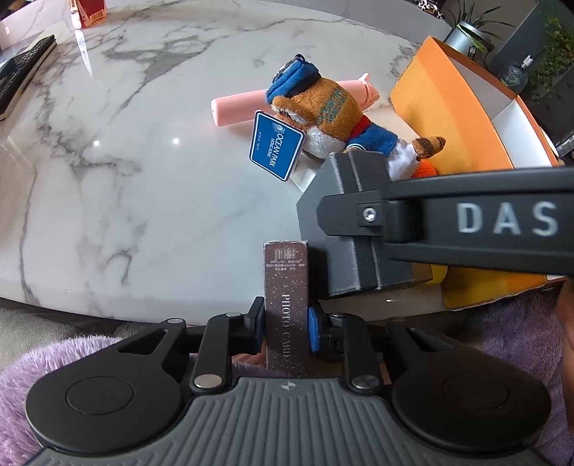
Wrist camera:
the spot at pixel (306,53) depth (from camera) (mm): 322
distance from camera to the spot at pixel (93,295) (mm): 163
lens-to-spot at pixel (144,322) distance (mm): 171
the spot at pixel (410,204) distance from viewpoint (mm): 82
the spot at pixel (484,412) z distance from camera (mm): 39
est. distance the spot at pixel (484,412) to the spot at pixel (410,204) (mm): 67
